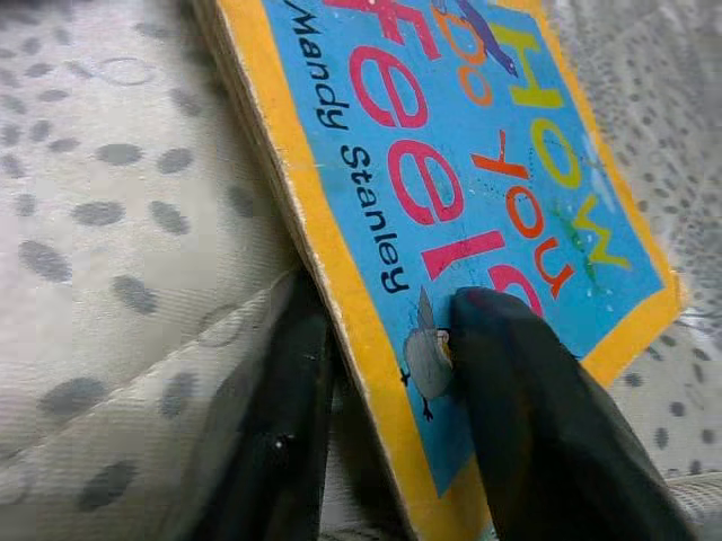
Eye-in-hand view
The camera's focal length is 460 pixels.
<question>What's the depth to the book near (474, 168)? Reply in plain English.</question>
<answer>Close to 12.4 cm.</answer>
<question>What's the depth to the point at (87, 499)? Reply in plain English.</question>
<answer>Close to 7.0 cm.</answer>
<question>What's the depth to the point at (62, 365)? Reply in plain English.</question>
<answer>Close to 7.5 cm.</answer>
<question>What's the depth to the point at (322, 392)? Reply in plain English.</question>
<answer>Close to 7.1 cm.</answer>
<question>What's the depth to the point at (507, 157)? Reply in plain English.</question>
<answer>Close to 13.4 cm.</answer>
